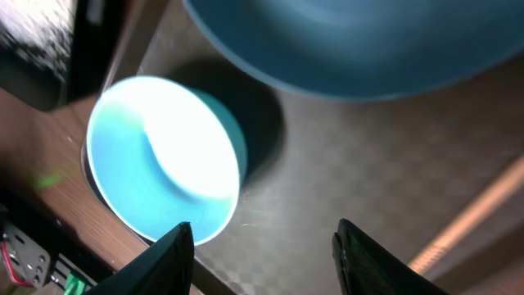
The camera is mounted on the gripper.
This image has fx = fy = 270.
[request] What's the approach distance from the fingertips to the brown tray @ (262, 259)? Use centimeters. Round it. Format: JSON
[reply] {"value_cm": 10}
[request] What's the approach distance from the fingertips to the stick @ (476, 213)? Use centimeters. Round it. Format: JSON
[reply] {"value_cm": 6}
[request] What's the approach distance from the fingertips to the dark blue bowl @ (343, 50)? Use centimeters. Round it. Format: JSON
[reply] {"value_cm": 9}
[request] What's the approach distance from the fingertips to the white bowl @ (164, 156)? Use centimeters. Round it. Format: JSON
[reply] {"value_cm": 13}
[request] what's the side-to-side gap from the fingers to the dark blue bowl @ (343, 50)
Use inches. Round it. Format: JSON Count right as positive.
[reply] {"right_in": 2}
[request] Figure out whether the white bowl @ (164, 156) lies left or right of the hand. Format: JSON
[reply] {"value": "left"}
